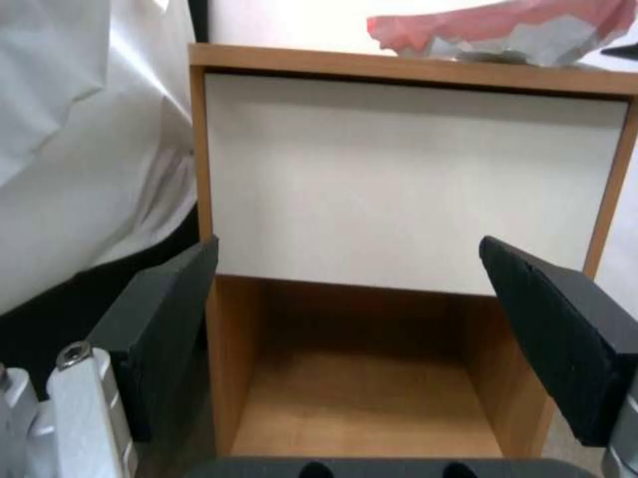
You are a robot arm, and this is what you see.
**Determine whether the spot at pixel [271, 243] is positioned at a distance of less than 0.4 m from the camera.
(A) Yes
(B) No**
(A)

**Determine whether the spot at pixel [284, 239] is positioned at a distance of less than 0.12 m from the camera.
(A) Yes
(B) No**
(B)

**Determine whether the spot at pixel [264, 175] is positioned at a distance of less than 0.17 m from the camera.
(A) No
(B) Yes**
(A)

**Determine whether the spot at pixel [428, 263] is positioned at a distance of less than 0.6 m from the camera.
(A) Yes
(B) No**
(A)

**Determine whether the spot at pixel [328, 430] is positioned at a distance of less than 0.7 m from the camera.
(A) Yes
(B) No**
(A)

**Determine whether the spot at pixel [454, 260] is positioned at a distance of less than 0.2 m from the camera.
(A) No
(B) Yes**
(A)

